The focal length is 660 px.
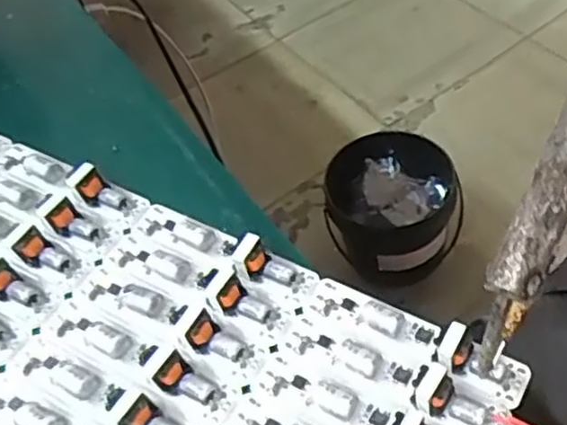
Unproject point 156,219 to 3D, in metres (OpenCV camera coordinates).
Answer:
(-0.046, 0.003, 0.256)

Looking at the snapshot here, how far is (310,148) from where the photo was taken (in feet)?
4.202

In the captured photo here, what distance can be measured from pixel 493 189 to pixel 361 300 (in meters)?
0.980

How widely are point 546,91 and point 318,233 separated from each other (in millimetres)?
524

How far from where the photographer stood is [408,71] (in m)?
1.363

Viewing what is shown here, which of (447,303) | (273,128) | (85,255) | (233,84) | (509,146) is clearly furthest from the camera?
(233,84)

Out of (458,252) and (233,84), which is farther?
(233,84)

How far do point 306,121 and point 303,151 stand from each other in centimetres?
7.9

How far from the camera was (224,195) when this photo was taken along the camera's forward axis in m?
0.260

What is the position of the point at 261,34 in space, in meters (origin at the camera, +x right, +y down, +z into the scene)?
(-0.046, -0.420, 1.575)

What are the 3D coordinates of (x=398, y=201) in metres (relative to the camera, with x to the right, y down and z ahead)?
(0.181, -0.017, 1.018)

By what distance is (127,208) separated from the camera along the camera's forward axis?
0.261 meters

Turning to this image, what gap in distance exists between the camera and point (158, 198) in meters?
0.264

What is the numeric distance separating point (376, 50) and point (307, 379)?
131.3cm

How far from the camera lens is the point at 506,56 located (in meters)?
1.327

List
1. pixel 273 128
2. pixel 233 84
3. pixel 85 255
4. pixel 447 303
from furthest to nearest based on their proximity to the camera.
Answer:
pixel 233 84, pixel 273 128, pixel 447 303, pixel 85 255

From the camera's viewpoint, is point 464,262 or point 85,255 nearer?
point 85,255

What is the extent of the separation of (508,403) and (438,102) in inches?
45.62

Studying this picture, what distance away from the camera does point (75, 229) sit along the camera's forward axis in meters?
0.257

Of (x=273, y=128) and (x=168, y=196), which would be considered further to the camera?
(x=273, y=128)

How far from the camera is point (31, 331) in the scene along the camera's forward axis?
0.238 m

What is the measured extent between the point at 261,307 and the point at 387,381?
47mm

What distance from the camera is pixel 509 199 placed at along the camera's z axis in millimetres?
1111
